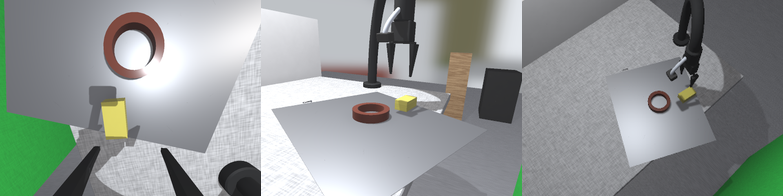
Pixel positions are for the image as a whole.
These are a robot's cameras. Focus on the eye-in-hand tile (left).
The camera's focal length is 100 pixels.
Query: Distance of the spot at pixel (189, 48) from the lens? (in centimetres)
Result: The depth is 18.9 centimetres.
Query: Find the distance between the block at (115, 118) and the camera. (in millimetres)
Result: The camera is 184 millimetres from the block at (115, 118).
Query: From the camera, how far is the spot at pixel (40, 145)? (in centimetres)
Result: I'd say 46.4 centimetres.
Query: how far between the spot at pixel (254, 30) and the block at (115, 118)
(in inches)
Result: Roughly 12.2 inches in a straight line.
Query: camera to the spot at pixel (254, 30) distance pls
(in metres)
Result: 0.182 metres, roughly.
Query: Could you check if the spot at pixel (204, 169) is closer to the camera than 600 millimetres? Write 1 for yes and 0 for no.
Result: 1
